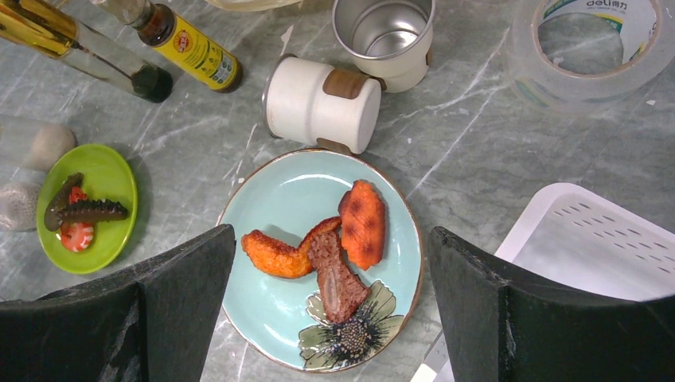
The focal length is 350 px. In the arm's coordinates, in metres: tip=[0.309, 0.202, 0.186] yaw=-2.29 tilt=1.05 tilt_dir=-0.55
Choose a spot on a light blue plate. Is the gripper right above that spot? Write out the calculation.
Light blue plate: pixel (289, 195)
Spot straight below the gripper: (392, 238)
Error right in the picture ≈ -0.099 m
Error up in the picture ≈ 0.042 m
Picture right, in the arm's axes = (cos(yaw), sin(yaw)) = (cos(-2.29), sin(-2.29)) = (-0.659, -0.752)
Picture up, in the arm's axes = (-sin(yaw), cos(yaw)) = (0.752, -0.659)
Move = error right × picture right + error up × picture up = -0.099 × (-0.659, -0.752) + 0.042 × (0.752, -0.659) = (0.097, 0.047) m
Target = tip + move = (0.309, 0.202) + (0.097, 0.047) = (0.406, 0.249) m
Length of the move = √(0.097² + 0.047²) = 0.108 m
Lined up (within 0.02 m)? 0.108 ≥ 0.02, so no
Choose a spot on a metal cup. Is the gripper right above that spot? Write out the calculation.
Metal cup: pixel (383, 28)
Spot straight below the gripper: (392, 238)
Error right in the picture ≈ -0.001 m
Error up in the picture ≈ 0.193 m
Picture right, in the arm's axes = (cos(yaw), sin(yaw)) = (cos(-2.29), sin(-2.29)) = (-0.659, -0.752)
Picture up, in the arm's axes = (-sin(yaw), cos(yaw)) = (0.752, -0.659)
Move = error right × picture right + error up × picture up = -0.001 × (-0.659, -0.752) + 0.193 × (0.752, -0.659) = (0.146, -0.126) m
Target = tip + move = (0.309, 0.202) + (0.146, -0.126) = (0.455, 0.076) m
Length of the move = √(0.146² + (-0.126)²) = 0.193 m
Lined up (within 0.02 m)? 0.193 ≥ 0.02, so no
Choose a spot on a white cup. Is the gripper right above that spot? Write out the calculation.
White cup: pixel (319, 97)
Spot straight below the gripper: (392, 238)
Error right in the picture ≈ -0.046 m
Error up in the picture ≈ 0.111 m
Picture right, in the arm's axes = (cos(yaw), sin(yaw)) = (cos(-2.29), sin(-2.29)) = (-0.659, -0.752)
Picture up, in the arm's axes = (-sin(yaw), cos(yaw)) = (0.752, -0.659)
Move = error right × picture right + error up × picture up = -0.046 × (-0.659, -0.752) + 0.111 × (0.752, -0.659) = (0.114, -0.039) m
Target = tip + move = (0.309, 0.202) + (0.114, -0.039) = (0.423, 0.163) m
Length of the move = √(0.114² + (-0.039)²) = 0.120 m
Lined up (within 0.02 m)? 0.120 ≥ 0.02, so no
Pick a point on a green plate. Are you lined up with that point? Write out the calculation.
Green plate: pixel (92, 159)
Spot straight below the gripper: (392, 238)
Error right in the picture ≈ -0.359 m
Error up in the picture ≈ 0.096 m
Picture right, in the arm's axes = (cos(yaw), sin(yaw)) = (cos(-2.29), sin(-2.29)) = (-0.659, -0.752)
Picture up, in the arm's axes = (-sin(yaw), cos(yaw)) = (0.752, -0.659)
Move = error right × picture right + error up × picture up = -0.359 × (-0.659, -0.752) + 0.096 × (0.752, -0.659) = (0.309, 0.207) m
Target = tip + move = (0.309, 0.202) + (0.309, 0.207) = (0.618, 0.409) m
Length of the move = √(0.309² + 0.207²) = 0.372 m
Lined up (within 0.02 m)? 0.372 ≥ 0.02, so no
